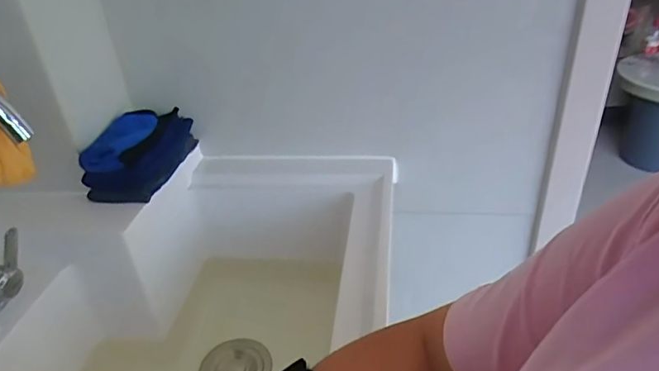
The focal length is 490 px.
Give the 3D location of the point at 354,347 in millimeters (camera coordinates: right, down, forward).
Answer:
(17, 113, 343)

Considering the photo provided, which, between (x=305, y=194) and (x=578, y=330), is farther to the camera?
(x=305, y=194)

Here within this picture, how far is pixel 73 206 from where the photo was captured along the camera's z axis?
0.722m

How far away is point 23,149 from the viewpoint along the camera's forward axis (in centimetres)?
50.0

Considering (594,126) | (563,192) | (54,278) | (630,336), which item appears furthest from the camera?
(563,192)

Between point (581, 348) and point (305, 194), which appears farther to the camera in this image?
point (305, 194)

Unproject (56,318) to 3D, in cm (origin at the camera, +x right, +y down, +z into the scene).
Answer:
(-38.7, 18.9, 69.3)

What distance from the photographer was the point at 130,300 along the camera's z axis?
2.312 ft

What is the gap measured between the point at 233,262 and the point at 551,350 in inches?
27.90

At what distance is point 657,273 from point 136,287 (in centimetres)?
66.0

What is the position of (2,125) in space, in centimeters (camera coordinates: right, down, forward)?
(-30.5, -5.6, 45.6)

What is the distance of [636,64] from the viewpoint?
2.335m

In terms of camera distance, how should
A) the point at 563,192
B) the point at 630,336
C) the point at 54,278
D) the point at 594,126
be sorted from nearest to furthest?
the point at 630,336 → the point at 54,278 → the point at 594,126 → the point at 563,192

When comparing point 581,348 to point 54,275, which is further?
point 54,275

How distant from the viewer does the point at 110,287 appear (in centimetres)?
69.6

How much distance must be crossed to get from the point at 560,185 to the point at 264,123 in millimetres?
510

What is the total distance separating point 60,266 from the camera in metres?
0.685

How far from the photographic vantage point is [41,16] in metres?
0.715

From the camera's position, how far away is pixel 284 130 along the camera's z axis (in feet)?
2.774

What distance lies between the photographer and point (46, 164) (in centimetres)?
71.8

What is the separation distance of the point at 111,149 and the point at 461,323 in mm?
559

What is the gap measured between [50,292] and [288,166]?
41.0cm

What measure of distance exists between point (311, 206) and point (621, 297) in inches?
25.63
